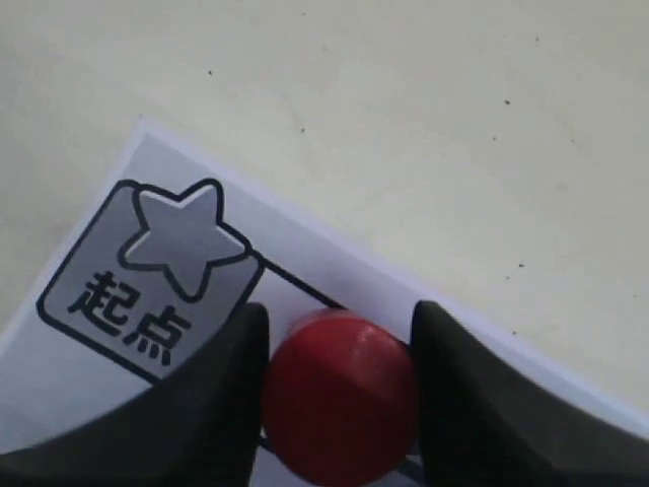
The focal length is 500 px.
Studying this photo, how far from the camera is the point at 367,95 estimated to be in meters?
0.167

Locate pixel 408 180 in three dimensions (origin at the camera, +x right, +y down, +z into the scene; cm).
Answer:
(2.8, -1.4, 16.5)

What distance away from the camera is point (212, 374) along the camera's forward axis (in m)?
0.080

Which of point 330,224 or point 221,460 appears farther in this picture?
point 330,224

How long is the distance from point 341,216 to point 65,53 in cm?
10.2

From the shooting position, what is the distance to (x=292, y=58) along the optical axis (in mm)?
166

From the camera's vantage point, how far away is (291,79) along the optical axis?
0.542 feet

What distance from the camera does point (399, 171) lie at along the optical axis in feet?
0.540

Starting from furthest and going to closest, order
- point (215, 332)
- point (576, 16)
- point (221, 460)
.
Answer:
point (576, 16) > point (215, 332) > point (221, 460)

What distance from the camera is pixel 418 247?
6.41 inches

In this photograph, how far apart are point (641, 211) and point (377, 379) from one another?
4.85 inches

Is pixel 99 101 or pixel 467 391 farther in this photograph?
pixel 99 101

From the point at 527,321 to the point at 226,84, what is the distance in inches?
4.89

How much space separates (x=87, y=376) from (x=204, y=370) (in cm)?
8.9

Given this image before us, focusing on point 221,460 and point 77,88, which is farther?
point 77,88

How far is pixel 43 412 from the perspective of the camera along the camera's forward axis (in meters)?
0.149

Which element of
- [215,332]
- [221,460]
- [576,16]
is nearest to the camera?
[221,460]

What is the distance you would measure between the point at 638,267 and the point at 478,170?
6.2 cm

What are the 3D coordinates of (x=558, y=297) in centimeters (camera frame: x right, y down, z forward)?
(7.7, 2.4, 16.5)

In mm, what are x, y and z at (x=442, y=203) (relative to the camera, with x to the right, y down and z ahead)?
(39, -6, 165)

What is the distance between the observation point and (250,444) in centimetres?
10.1

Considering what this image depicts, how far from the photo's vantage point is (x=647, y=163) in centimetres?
17.2
